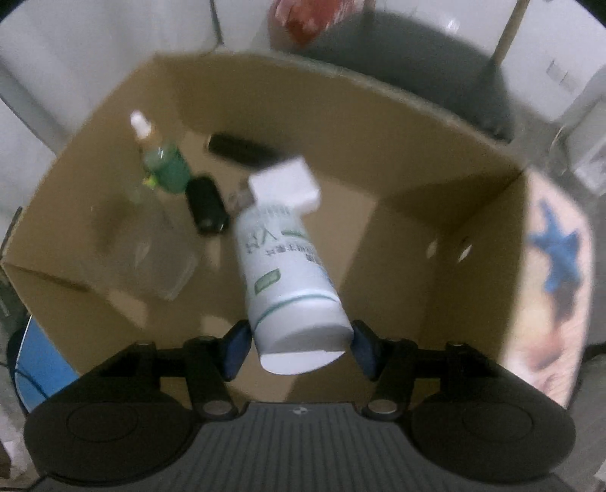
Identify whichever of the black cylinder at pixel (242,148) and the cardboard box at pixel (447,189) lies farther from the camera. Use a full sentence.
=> Of the black cylinder at pixel (242,148) and the cardboard box at pixel (447,189), the one with the larger depth is the black cylinder.
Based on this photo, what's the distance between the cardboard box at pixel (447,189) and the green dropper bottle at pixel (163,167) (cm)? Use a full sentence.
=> From the cardboard box at pixel (447,189) to the green dropper bottle at pixel (163,167) it is 23.7 centimetres.
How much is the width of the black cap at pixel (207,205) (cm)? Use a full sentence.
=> Side to side, the width of the black cap at pixel (207,205) is about 3.0 centimetres.
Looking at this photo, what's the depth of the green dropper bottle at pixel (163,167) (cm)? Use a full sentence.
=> The green dropper bottle at pixel (163,167) has a depth from the camera of 21.2 centimetres.
